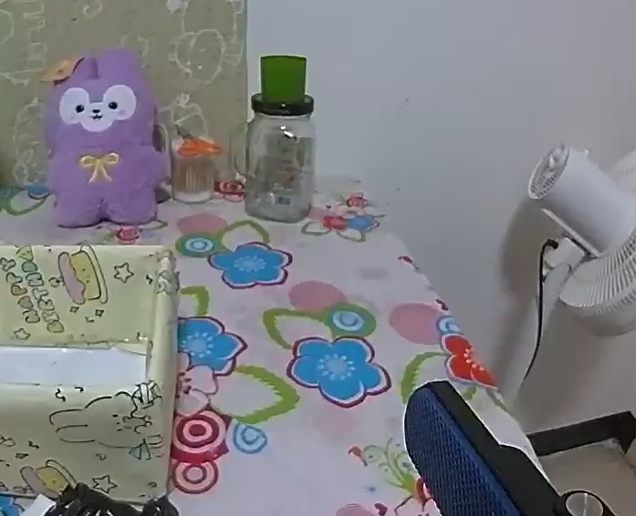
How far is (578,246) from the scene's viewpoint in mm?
752

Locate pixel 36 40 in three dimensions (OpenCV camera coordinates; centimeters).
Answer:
(-34.8, -28.0, 61.1)

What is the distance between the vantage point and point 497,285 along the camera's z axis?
3.138ft

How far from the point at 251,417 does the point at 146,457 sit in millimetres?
111

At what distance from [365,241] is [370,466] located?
318 millimetres

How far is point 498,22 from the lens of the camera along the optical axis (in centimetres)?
74.1

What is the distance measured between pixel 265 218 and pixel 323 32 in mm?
261

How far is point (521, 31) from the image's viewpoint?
75.5 cm

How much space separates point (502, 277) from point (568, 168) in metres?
0.300

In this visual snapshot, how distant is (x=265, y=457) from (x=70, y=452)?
12.9 centimetres

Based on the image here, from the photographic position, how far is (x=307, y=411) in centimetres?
38.7

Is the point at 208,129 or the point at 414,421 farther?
the point at 208,129

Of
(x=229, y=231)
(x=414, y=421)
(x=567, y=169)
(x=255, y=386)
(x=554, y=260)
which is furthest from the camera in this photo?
(x=554, y=260)

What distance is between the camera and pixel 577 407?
4.022ft

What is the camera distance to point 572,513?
7.5cm

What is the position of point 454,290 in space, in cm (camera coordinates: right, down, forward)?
(23.5, 5.6, 93.8)

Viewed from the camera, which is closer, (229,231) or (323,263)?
(323,263)

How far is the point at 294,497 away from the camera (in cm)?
32.1

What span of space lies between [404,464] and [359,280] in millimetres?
231

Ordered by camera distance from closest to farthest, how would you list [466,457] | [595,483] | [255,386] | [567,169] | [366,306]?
[466,457] < [255,386] < [366,306] < [567,169] < [595,483]

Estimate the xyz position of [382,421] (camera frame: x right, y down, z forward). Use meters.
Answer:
(0.050, 0.115, 0.387)

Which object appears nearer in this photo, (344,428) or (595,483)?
(344,428)

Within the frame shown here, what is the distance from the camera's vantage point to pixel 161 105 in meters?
0.693
